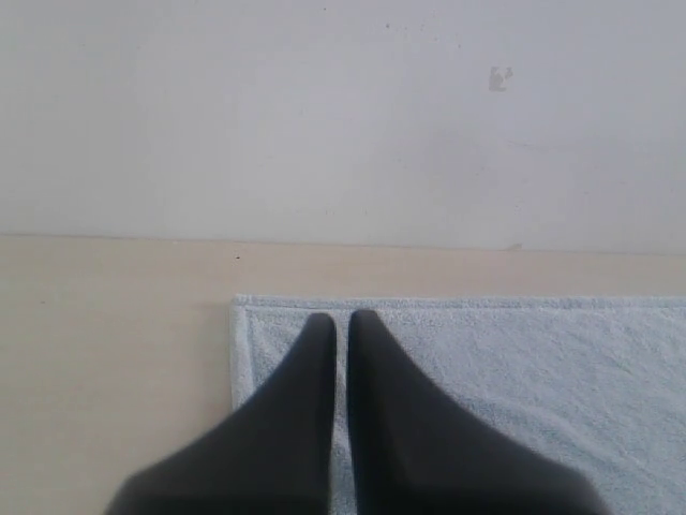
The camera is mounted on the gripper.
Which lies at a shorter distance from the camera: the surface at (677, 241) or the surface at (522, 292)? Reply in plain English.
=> Of the surface at (677, 241) and the surface at (522, 292), the lower depth value goes to the surface at (522, 292).
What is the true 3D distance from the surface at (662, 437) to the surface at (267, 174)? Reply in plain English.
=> The estimated distance from the surface at (267, 174) to the surface at (662, 437) is 49.0 cm.
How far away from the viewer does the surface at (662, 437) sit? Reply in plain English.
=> The surface at (662, 437) has a depth from the camera of 39.9 cm.
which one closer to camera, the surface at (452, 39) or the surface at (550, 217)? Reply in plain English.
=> Between the surface at (452, 39) and the surface at (550, 217), the one more in the foreground is the surface at (452, 39).
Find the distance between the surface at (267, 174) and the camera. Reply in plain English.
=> The z-distance from the camera to the surface at (267, 174) is 67.4 cm.
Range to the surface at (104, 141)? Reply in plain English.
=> Relative to the camera, the surface at (104, 141) sits at a depth of 63.3 cm.
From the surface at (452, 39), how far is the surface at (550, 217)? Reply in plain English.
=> The surface at (452, 39) and the surface at (550, 217) sit about 28.9 cm from each other.
